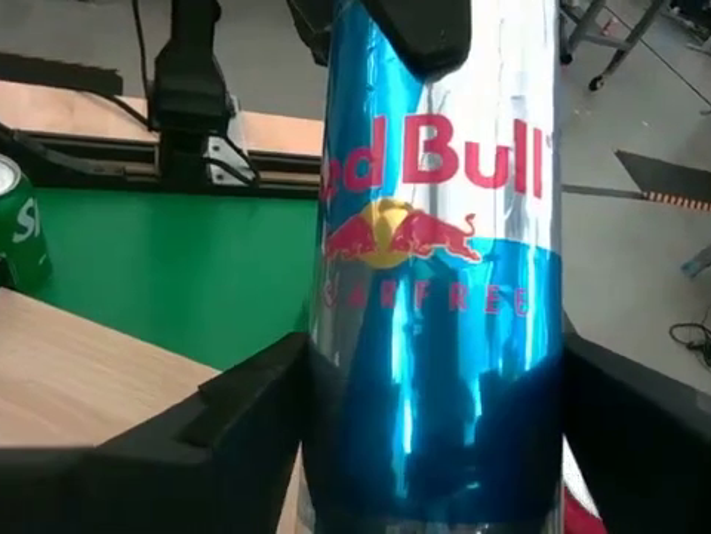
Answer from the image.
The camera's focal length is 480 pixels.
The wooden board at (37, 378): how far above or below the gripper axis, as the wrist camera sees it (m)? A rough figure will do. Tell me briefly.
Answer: 0.10 m down in the wrist view.
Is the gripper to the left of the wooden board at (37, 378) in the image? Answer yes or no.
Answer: No
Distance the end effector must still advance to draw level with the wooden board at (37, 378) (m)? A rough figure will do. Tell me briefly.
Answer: Roughly 0.14 m.
